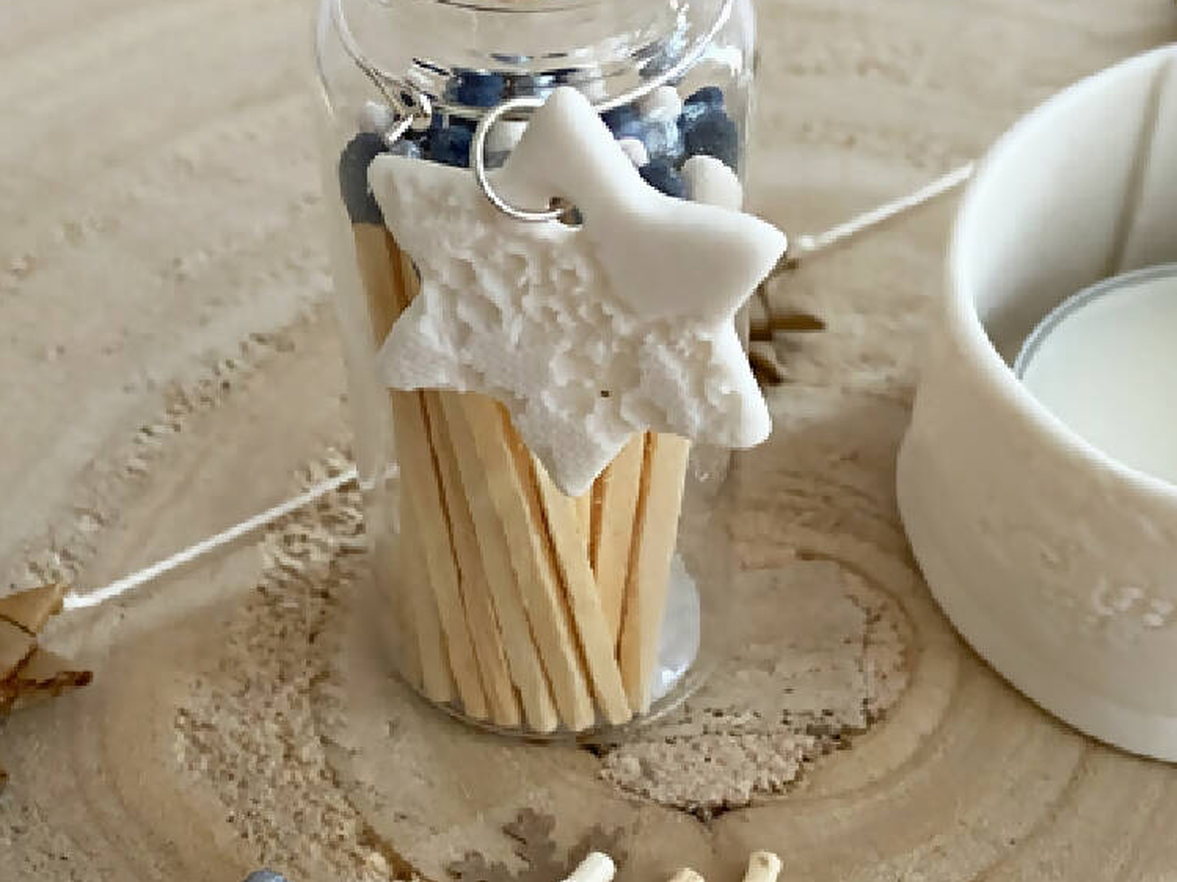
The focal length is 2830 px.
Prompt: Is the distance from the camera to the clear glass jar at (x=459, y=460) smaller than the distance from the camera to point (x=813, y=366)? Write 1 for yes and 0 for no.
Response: 1

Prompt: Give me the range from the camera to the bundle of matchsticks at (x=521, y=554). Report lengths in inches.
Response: 10.2 in.

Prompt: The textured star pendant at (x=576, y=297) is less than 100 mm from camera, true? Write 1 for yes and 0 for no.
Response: 0

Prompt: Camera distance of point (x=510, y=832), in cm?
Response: 26.8 cm.

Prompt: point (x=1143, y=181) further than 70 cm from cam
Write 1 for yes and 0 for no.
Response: 0

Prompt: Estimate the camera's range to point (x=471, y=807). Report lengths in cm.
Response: 27.1 cm.

